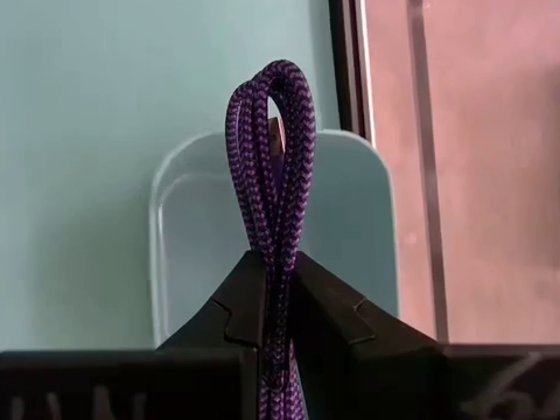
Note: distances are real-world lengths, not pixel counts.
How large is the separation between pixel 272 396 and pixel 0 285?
18.4 cm

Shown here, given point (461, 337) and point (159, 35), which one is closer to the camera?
point (159, 35)

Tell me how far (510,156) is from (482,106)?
0.928 feet

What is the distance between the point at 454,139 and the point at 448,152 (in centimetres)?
6.9

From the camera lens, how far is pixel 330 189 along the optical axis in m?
0.26

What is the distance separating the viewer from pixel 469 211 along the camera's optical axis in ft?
5.54

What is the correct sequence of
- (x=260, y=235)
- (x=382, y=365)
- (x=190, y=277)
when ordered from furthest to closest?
1. (x=190, y=277)
2. (x=260, y=235)
3. (x=382, y=365)

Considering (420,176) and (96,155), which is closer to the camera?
(96,155)

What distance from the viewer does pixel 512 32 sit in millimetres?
1857

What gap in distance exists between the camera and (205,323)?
64 mm

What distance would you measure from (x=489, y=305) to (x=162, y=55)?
6.128 feet

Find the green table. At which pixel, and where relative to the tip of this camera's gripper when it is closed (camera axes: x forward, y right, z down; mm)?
(15,175), offset (92, -151, -37)

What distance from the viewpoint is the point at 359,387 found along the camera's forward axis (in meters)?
0.06

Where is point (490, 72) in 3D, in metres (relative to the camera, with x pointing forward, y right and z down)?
(1.774, 0.943, -0.618)

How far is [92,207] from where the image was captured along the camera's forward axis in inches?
8.73

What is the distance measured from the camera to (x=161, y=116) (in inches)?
9.53

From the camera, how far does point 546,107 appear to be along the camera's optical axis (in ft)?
6.49

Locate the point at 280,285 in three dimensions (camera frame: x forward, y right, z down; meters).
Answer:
(0.099, 0.000, 0.019)

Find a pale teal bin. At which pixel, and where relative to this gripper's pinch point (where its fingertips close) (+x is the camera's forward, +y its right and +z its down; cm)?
[356,222], offset (14.6, 4.9, -1.0)
